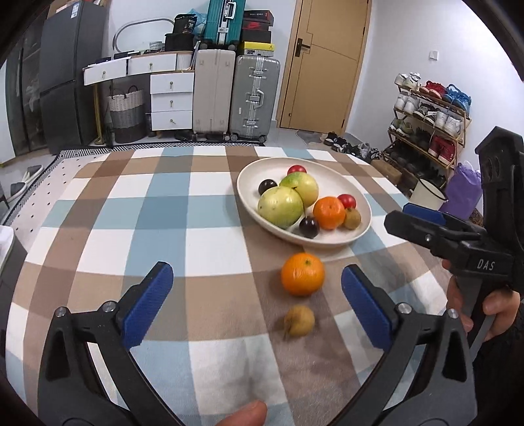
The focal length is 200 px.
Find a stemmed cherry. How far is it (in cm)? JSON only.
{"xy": [309, 226], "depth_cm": 21.9}
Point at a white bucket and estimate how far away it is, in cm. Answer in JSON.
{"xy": [425, 196], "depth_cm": 89.5}
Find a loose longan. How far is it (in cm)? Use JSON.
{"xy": [299, 320], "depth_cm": 13.4}
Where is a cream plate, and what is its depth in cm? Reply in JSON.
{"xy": [252, 179], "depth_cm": 29.9}
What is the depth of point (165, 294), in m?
0.095
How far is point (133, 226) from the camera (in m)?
0.209
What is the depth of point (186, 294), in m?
0.160
